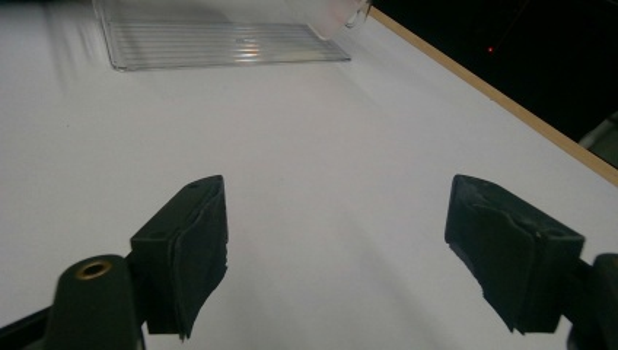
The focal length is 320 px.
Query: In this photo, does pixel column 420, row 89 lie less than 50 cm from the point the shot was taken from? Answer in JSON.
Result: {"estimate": true}
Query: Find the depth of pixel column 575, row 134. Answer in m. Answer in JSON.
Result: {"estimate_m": 1.312}
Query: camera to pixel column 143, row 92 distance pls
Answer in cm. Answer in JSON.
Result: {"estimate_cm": 24.6}
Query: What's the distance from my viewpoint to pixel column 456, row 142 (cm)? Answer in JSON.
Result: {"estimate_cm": 30.3}
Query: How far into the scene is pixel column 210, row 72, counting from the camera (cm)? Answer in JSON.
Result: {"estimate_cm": 28.7}
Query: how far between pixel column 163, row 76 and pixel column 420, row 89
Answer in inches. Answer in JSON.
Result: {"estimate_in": 10.6}
